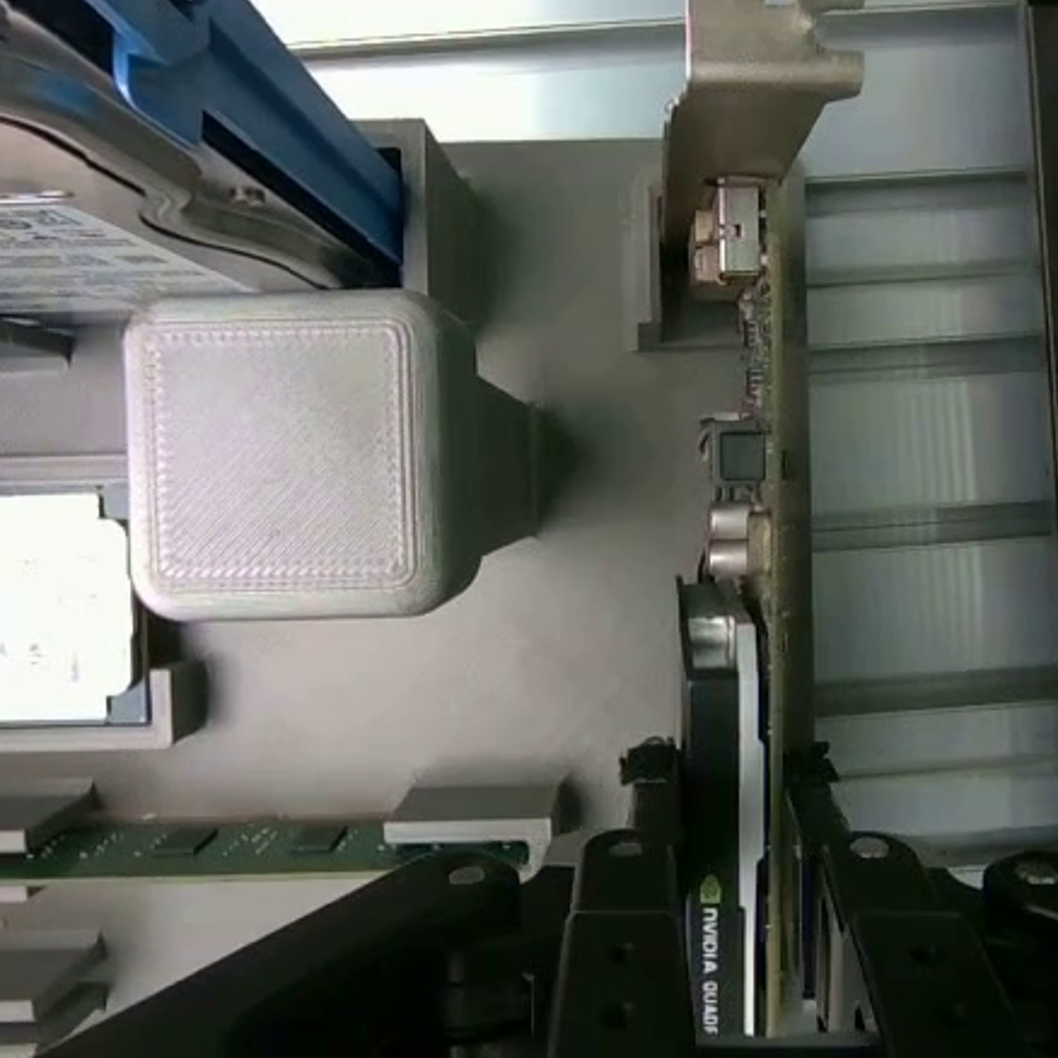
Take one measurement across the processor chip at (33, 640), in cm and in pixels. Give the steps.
Real size ≈ 5.0 cm
Opposite edges: (27, 496), (38, 723)
Apparent size = √((38 - 27)² + (723 - 496)²) = 227 px
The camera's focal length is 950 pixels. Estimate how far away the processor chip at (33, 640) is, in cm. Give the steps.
Depth = focal length × real size / apparent size = 950 × 5.0 / 227 = 20.9 cm
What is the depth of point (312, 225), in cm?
14.9
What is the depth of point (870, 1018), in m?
0.075
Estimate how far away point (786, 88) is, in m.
0.103
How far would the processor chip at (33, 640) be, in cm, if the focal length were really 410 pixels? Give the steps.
Depth = focal length × real size / apparent size = 410 × 5.0 / 227 = 9.0 cm
